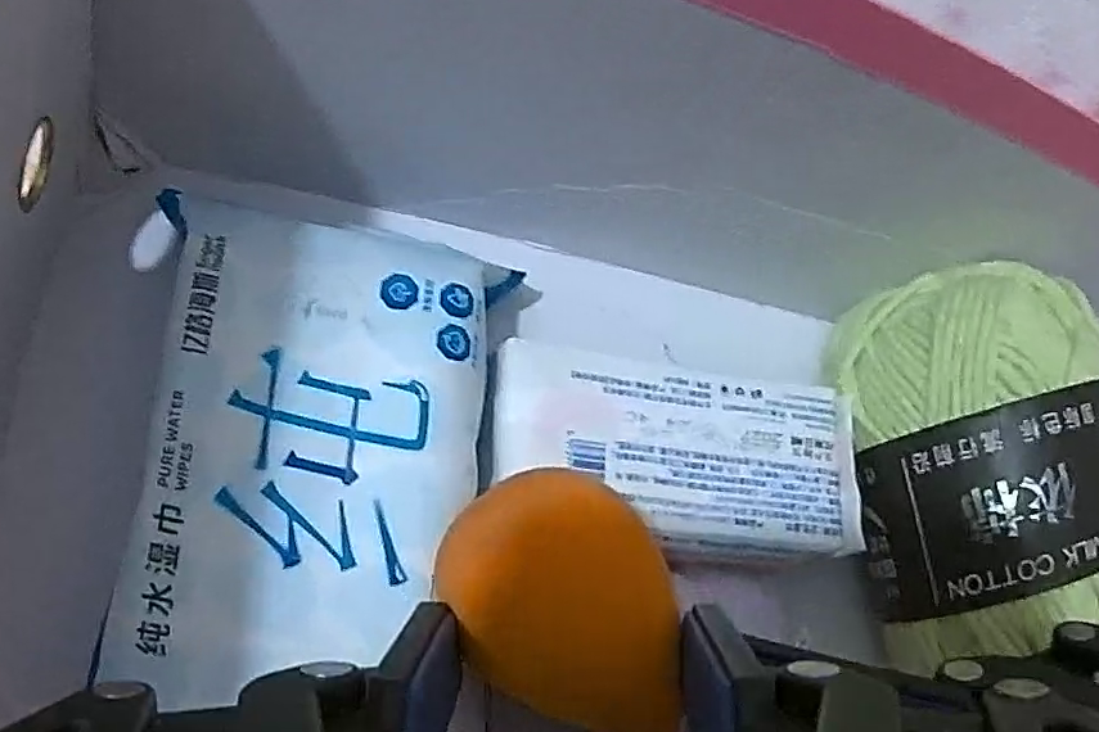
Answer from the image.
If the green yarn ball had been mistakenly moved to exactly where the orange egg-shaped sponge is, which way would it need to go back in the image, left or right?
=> right
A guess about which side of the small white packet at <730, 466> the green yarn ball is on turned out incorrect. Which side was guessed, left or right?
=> left
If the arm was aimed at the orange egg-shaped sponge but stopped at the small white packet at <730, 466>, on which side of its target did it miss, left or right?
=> right
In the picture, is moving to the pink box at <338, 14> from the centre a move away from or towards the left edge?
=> towards
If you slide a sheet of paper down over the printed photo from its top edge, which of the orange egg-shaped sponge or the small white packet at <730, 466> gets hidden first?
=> the small white packet
